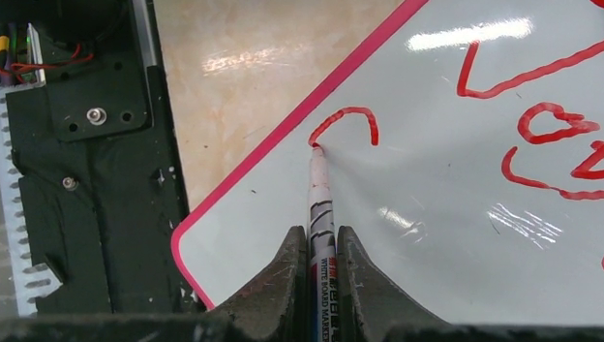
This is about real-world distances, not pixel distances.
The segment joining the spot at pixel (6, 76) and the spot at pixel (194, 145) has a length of 5.9 inches.
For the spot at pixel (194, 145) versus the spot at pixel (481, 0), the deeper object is the spot at pixel (194, 145).
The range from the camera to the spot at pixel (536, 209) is 5.7 inches.
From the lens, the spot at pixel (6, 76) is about 13.2 inches away.
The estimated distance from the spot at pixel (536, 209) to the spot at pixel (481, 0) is 3.0 inches.
